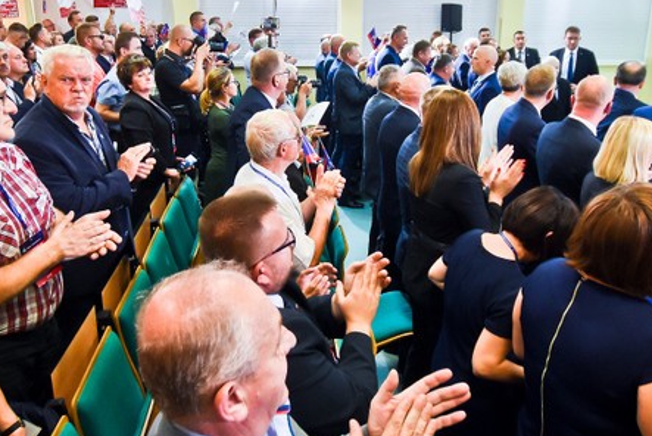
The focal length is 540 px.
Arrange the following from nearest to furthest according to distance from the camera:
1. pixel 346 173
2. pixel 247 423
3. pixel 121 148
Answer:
pixel 247 423 < pixel 121 148 < pixel 346 173

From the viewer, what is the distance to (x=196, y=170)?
17.1 feet

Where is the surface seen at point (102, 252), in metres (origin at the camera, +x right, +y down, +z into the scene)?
(-0.79, 0.12, 1.84)

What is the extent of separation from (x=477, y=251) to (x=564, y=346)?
1.69 feet

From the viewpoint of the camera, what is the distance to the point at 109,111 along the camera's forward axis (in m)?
3.93

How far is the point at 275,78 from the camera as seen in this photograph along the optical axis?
3673mm

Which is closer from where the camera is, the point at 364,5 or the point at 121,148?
the point at 121,148

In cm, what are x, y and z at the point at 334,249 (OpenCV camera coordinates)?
(3, 16, 305)

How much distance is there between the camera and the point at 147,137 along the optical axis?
3.34 metres

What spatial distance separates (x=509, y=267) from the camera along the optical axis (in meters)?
1.83

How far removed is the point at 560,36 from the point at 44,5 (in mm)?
10574

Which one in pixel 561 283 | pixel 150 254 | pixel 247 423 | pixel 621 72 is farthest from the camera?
pixel 621 72

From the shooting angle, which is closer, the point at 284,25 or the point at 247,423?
the point at 247,423

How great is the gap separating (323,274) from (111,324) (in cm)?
79

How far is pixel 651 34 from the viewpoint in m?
11.9

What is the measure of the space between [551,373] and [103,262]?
1770mm

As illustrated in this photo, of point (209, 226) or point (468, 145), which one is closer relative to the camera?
point (209, 226)

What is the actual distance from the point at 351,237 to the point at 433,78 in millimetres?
1858

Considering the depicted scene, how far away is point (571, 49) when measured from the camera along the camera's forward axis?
8.05m

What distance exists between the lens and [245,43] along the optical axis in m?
10.6

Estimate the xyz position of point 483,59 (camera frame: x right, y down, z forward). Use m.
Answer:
(1.49, -1.55, 5.33)

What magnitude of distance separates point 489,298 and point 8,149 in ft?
5.85

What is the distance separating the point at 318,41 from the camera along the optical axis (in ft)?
35.9
